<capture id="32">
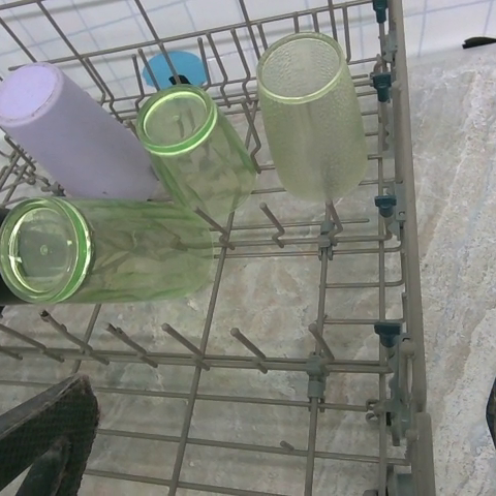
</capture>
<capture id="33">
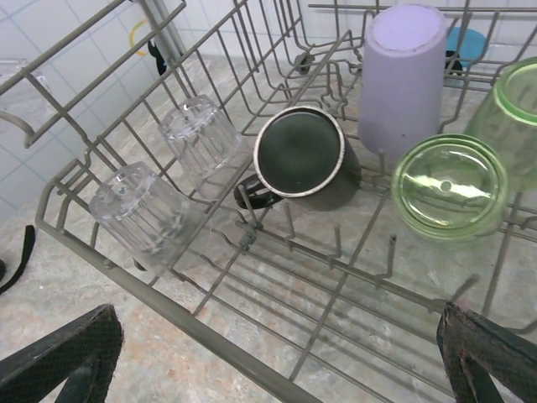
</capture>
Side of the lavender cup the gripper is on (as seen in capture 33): left
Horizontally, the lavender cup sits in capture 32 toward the left.
